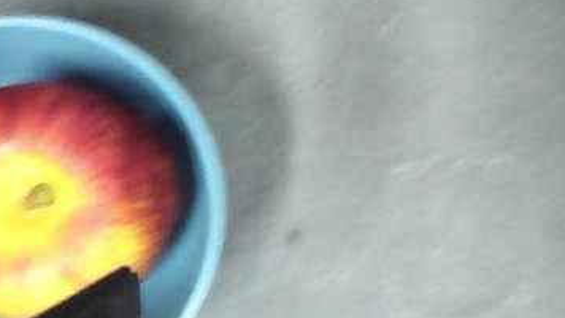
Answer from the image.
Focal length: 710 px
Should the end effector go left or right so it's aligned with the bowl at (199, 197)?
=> Left
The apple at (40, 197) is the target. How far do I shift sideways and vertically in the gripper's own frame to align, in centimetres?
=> Left 9.6 cm, down 2.3 cm
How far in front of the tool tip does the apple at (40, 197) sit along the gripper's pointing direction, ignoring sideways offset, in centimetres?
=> About 7.7 cm
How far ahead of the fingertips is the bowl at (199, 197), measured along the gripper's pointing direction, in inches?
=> About 4.2 in
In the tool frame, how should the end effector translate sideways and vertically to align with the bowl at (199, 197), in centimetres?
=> Left 6.0 cm, down 3.9 cm
